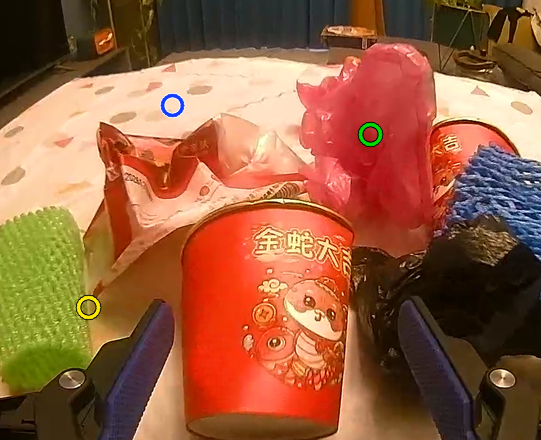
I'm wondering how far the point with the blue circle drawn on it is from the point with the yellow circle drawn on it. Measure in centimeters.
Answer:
Best guess: 27.2 cm.
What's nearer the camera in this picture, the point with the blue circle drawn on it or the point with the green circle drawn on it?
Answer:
It looks like the point with the green circle drawn on it is nearer.
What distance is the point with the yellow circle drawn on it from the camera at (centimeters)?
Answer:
That's 17.7 cm.
